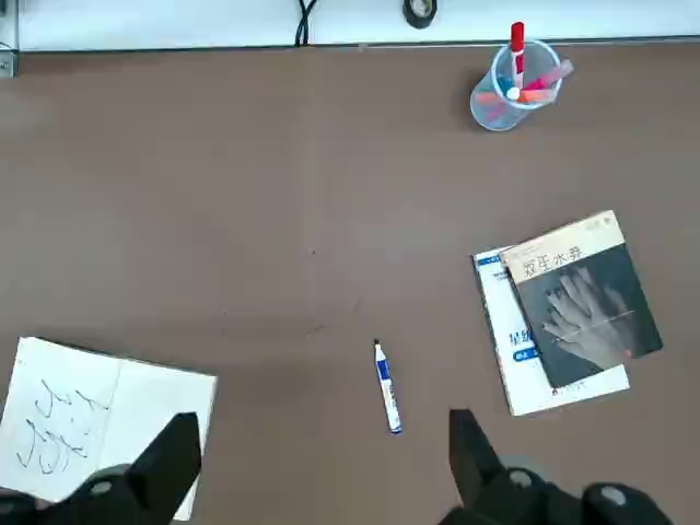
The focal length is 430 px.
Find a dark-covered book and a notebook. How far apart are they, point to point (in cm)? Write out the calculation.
Dark-covered book: pixel (582, 300), depth ≈ 58.7 cm
Notebook: pixel (83, 410), depth ≈ 59.3 cm
Difference in the image plane ≈ 71.7 cm
Depth difference = 59.3 − 58.7 = 0.6 cm
Distance = √(difference in the image plane² + depth difference²) = √(71.7² + 0.6²) = 71.7 cm
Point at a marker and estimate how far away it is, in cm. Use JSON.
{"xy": [380, 360], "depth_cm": 60.2}
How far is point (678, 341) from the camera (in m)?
0.613
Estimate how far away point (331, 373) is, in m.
0.612
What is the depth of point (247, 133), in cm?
61.9
